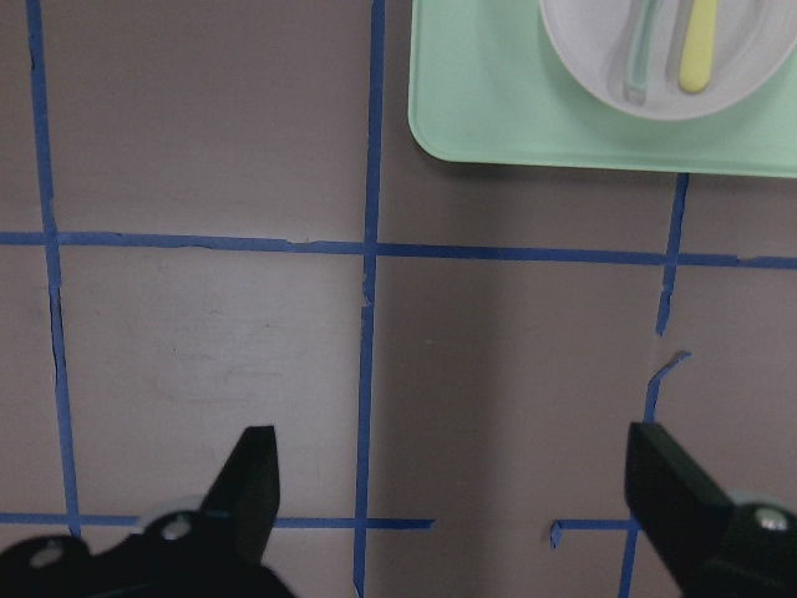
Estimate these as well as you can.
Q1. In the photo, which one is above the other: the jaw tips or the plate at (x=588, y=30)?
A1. The plate at (x=588, y=30)

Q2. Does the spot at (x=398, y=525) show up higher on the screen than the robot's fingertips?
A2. No

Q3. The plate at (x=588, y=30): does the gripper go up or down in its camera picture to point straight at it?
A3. Up

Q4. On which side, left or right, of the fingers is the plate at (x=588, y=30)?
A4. Right

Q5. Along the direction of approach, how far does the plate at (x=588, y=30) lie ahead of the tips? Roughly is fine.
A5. 31 centimeters

